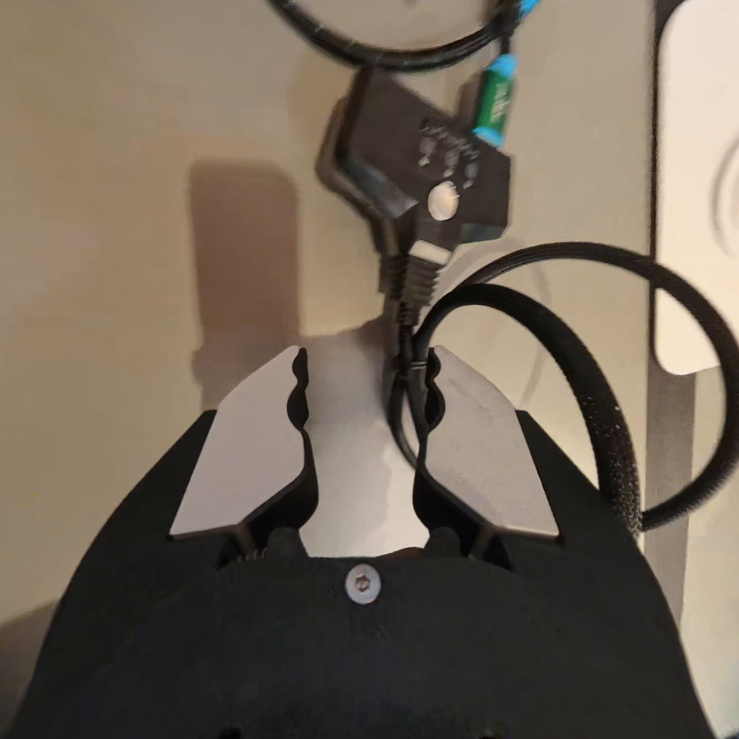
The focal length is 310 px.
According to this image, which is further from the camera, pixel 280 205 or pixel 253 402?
pixel 280 205

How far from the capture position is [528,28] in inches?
6.38

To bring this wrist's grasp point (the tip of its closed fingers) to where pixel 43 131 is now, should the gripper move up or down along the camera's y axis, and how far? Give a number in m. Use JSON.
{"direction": "up", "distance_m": 0.088}

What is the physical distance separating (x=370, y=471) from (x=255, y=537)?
129 mm

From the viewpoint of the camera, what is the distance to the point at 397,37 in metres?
0.149

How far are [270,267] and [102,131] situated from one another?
83 millimetres

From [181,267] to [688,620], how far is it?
0.506m

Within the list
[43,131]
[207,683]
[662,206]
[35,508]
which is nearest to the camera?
[207,683]

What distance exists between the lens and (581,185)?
0.185m

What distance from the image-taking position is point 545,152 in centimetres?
17.6

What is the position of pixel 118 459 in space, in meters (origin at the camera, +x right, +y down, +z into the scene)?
(-0.125, 0.045, 0.155)

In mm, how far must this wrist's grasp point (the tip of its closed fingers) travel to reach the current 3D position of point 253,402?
63

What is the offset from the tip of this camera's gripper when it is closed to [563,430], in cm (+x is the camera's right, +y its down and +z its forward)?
(13.6, 5.1, 7.2)

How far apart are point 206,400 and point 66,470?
7.2 cm

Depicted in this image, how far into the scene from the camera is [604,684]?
0.132ft

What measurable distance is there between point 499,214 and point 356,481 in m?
0.161

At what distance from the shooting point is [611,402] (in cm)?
7.2

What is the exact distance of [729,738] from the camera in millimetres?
417

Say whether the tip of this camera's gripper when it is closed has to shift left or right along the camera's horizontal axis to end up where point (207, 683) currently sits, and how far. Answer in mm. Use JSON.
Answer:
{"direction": "left", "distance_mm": 20}

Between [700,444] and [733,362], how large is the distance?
0.741 feet

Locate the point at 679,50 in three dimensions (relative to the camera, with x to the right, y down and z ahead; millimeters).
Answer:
(179, -184, 179)

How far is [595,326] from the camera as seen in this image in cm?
20.6

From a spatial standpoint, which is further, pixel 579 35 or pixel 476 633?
pixel 579 35

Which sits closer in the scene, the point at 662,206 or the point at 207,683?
the point at 207,683

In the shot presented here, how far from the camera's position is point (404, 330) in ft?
0.502

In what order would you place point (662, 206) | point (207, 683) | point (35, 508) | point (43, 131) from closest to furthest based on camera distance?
point (207, 683) → point (43, 131) → point (35, 508) → point (662, 206)

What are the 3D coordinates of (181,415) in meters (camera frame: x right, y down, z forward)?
(-0.096, 0.023, 0.158)
